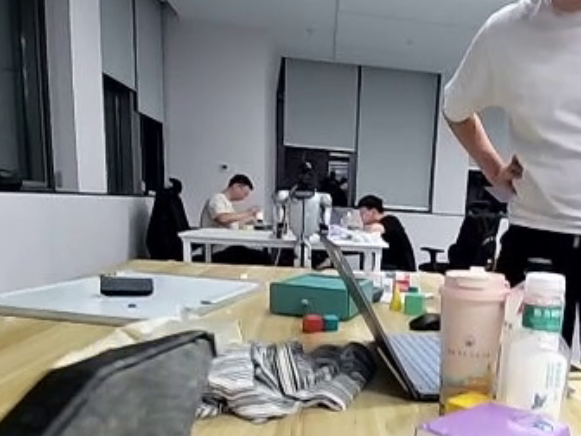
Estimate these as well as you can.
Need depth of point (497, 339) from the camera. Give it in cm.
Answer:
About 57.8 centimeters.
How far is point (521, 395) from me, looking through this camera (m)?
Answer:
About 0.506 meters.
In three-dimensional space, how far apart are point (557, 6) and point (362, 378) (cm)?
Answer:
About 95.3 centimeters.
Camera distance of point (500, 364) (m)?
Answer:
About 0.534 meters.
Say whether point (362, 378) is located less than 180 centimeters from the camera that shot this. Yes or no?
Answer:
Yes.
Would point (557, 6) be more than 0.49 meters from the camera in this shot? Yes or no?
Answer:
Yes.
